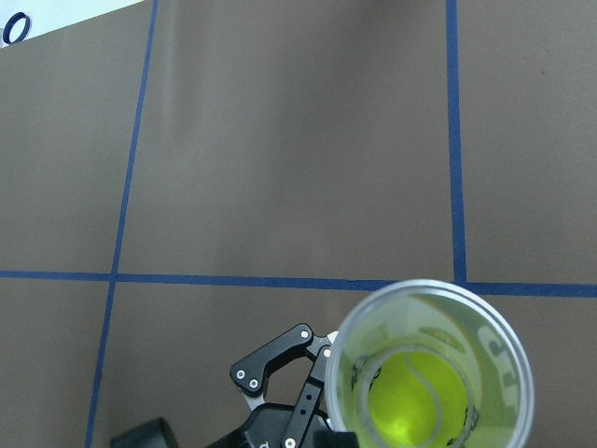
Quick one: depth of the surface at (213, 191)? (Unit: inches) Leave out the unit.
19.5
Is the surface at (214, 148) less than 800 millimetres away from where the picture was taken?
yes
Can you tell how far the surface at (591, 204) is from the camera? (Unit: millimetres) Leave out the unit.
334
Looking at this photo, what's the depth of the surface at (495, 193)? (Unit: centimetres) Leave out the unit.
36.6
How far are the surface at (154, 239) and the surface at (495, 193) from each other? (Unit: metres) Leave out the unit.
0.374
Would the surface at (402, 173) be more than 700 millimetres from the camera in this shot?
no
